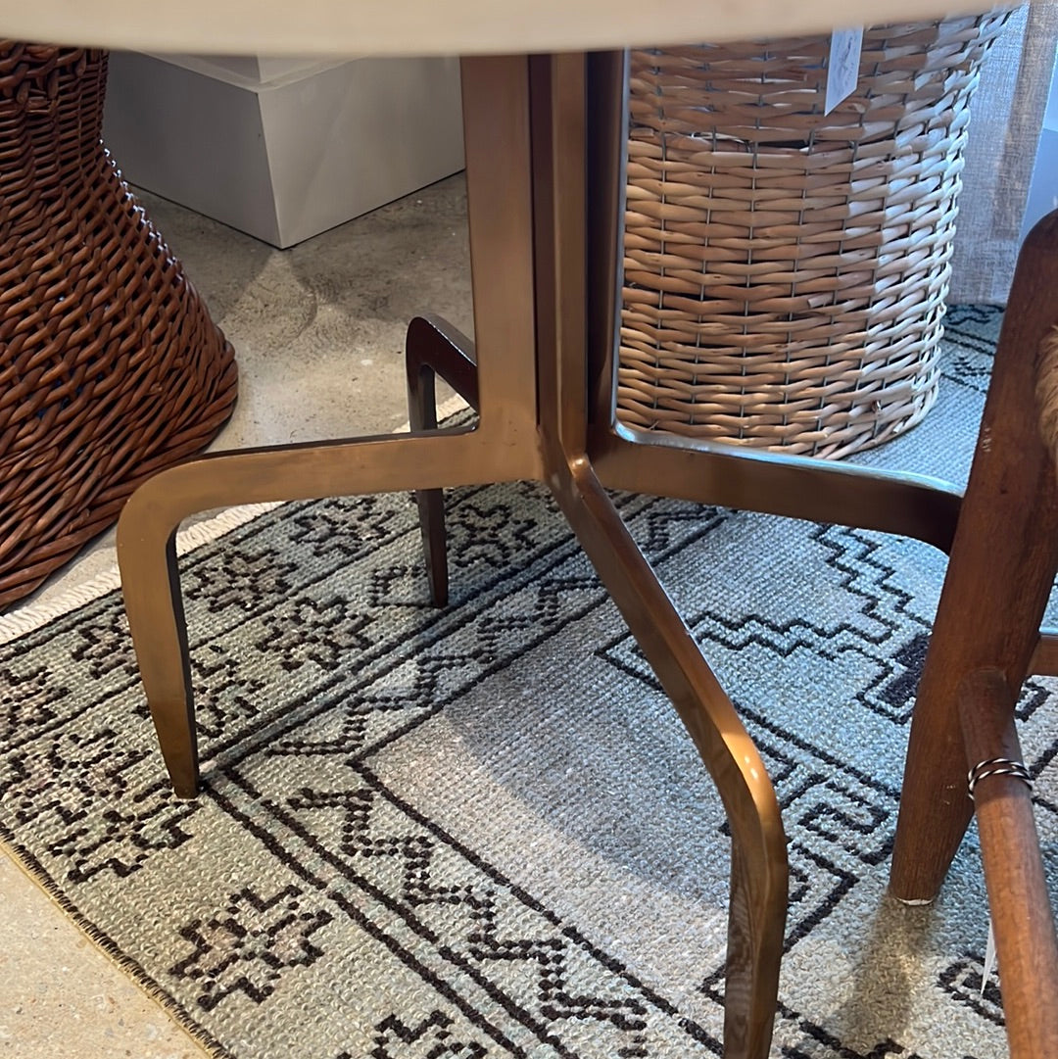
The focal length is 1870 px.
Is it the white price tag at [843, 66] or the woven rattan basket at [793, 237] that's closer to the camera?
Should be the white price tag.
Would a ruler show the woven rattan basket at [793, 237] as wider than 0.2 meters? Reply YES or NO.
YES.
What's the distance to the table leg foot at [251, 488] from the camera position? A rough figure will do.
Around 1.6 meters.
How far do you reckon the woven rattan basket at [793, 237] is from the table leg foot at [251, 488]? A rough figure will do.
That's roughly 0.7 meters.
